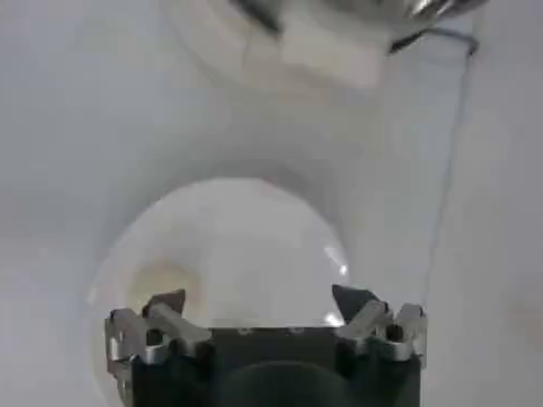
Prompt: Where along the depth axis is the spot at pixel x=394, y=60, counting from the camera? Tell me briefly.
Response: Depth: 51.6 centimetres.

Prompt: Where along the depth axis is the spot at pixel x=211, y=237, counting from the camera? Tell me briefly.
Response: Depth: 40.8 centimetres.

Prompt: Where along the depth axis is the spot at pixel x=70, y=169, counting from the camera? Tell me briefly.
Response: Depth: 35.6 centimetres.

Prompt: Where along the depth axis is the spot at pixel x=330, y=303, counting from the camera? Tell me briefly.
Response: Depth: 46.6 centimetres.

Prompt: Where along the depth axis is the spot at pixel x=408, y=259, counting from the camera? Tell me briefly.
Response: Depth: 52.6 centimetres.

